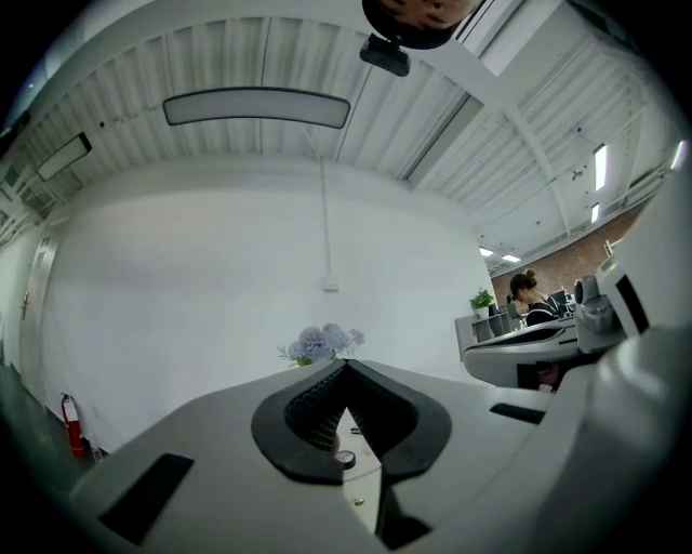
What's the additional depth of the spot at pixel x=437, y=263 compared with the spot at pixel x=386, y=314? Roughly is fine. Reply in plain English.
Something like 13 inches.
Depth of the spot at pixel x=394, y=259 from the viewer? Roughly is fine. Reply in plain English.
I'd say 48 inches.
Which is further off, the spot at pixel x=385, y=171 or the spot at pixel x=320, y=236? Reply in plain English.
The spot at pixel x=385, y=171 is the more distant one.
Camera distance of the spot at pixel x=209, y=197? Roughly is fine. Reply in plain English.
Its depth is about 36 inches.
What's the distance to the spot at pixel x=270, y=317 from the camera position? Roughly is fine. Reply in plain English.
32 inches.
